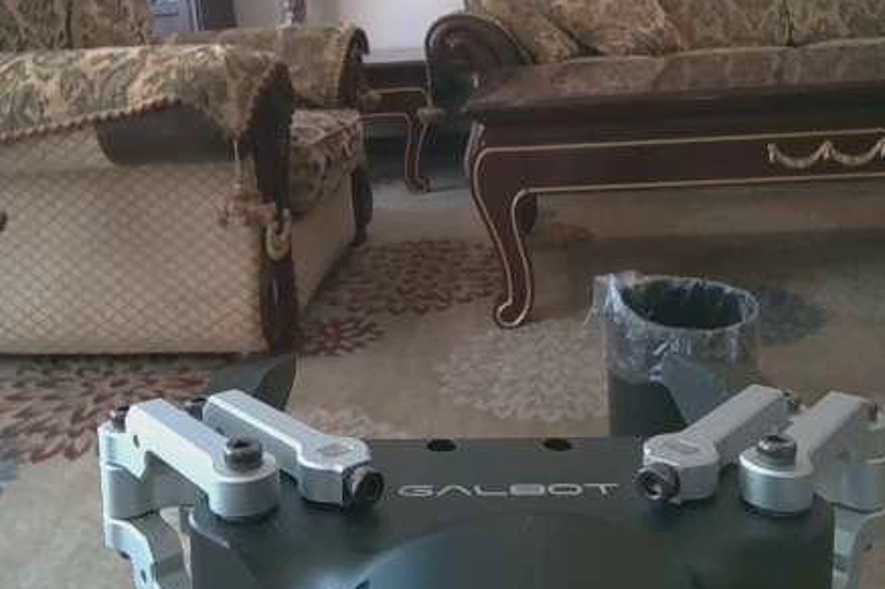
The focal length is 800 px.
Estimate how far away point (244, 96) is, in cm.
142.0
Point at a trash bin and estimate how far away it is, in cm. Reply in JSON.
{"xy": [677, 332], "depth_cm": 107.7}
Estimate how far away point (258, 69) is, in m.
1.451
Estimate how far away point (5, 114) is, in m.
1.410
